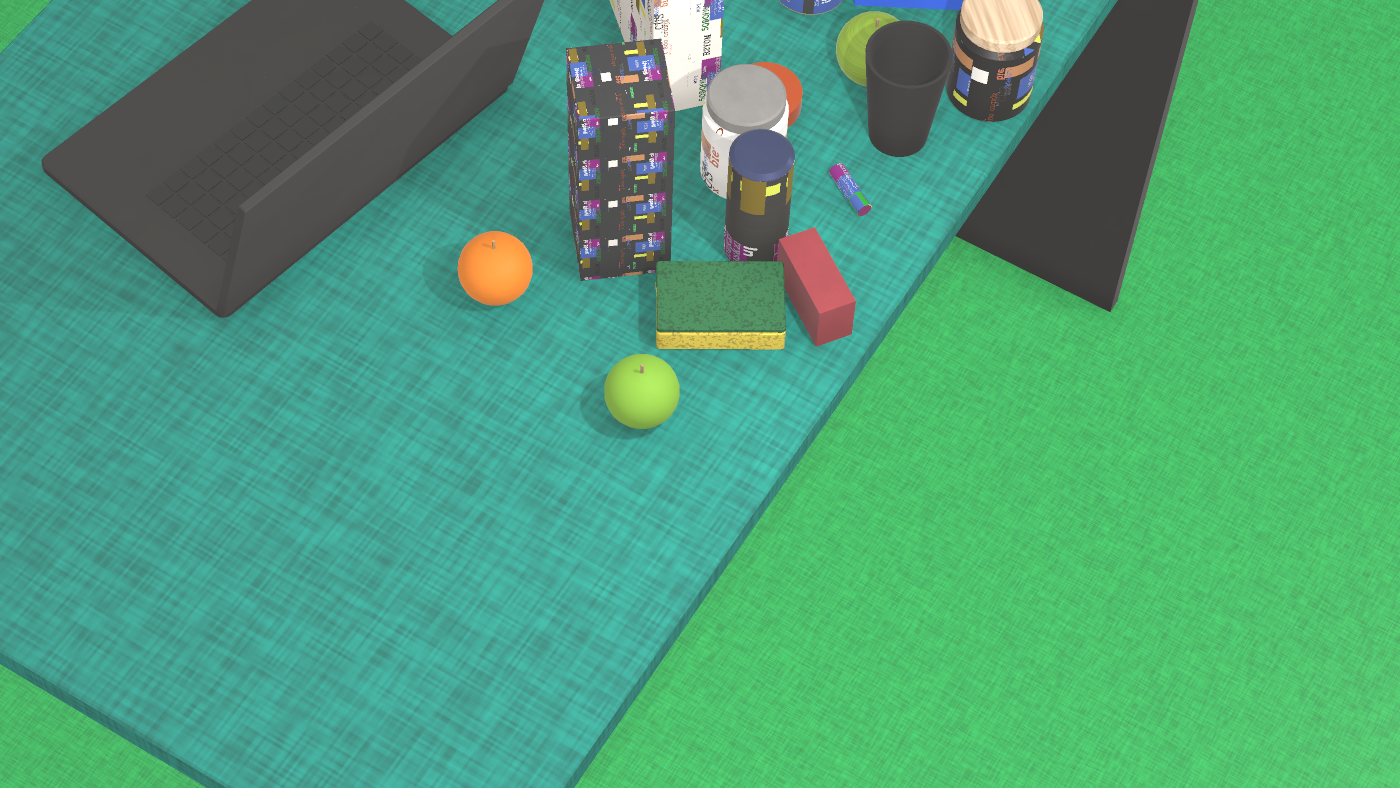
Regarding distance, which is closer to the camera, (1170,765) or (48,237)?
(48,237)

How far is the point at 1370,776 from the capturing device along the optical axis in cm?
298.9

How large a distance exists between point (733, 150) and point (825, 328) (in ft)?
0.546

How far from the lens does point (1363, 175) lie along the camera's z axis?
342.7 centimetres

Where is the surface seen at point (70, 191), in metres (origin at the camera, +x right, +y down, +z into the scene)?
(-0.532, -0.171, 2.354)

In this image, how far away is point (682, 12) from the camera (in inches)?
91.21

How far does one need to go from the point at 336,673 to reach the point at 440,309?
13.51 inches

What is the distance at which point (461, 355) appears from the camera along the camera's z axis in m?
2.284

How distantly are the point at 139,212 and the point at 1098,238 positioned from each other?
127.6cm

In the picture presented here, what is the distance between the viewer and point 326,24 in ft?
8.050

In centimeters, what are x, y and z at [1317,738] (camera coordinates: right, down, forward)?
(66.8, 37.3, 301.2)

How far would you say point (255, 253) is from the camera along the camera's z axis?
221.1 cm

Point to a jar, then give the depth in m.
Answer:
(737, 114), 2.290 m

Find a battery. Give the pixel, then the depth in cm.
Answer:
[850,189], 236.9 cm

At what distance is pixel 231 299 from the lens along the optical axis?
2263 mm

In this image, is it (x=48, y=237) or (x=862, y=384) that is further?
(x=862, y=384)

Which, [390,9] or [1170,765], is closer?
[390,9]

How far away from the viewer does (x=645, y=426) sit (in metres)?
2.226

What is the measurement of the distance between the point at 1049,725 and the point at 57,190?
1247 millimetres
